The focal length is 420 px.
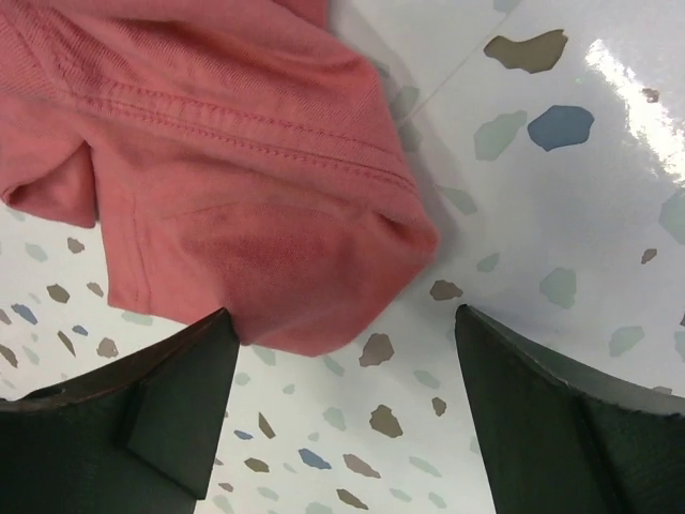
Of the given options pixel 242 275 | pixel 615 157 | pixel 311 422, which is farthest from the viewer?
pixel 311 422

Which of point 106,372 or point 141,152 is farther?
point 141,152

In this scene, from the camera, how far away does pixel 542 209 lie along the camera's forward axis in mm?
125

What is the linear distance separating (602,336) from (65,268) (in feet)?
0.795

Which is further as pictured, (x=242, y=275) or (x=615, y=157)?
(x=242, y=275)

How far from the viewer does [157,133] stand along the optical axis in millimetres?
125

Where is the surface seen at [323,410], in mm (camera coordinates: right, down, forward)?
(-13, 70, 200)

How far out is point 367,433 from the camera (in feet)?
0.647

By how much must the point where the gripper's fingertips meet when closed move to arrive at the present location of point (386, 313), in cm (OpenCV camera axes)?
(1.5, 0.1, 1.2)

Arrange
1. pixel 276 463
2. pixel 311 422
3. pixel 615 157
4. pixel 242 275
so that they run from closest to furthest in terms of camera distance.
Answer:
1. pixel 615 157
2. pixel 242 275
3. pixel 311 422
4. pixel 276 463

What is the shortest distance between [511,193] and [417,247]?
0.032 metres

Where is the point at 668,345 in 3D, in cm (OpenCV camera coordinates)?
(10.0, 2.6, 13.2)

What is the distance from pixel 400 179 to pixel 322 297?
4.9 cm

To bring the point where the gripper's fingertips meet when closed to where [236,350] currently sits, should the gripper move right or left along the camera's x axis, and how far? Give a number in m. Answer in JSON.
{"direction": "left", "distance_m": 0.038}

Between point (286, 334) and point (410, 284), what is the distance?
0.050 m

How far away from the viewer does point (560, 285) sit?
0.440 feet

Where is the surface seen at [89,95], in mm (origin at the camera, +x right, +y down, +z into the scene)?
(-77, -50, 123)

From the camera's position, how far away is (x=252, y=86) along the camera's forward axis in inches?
4.46

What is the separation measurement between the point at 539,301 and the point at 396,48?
0.297ft

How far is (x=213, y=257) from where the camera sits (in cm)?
14.0

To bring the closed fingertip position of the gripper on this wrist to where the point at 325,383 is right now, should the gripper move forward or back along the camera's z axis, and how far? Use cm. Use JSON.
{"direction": "forward", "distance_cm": 4.1}

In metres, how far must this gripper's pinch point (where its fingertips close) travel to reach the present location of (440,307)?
0.034

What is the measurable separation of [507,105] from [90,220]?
0.570ft

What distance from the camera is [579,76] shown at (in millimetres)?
106

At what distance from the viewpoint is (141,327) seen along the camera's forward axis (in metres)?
0.216

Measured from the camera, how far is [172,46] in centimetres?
11.2
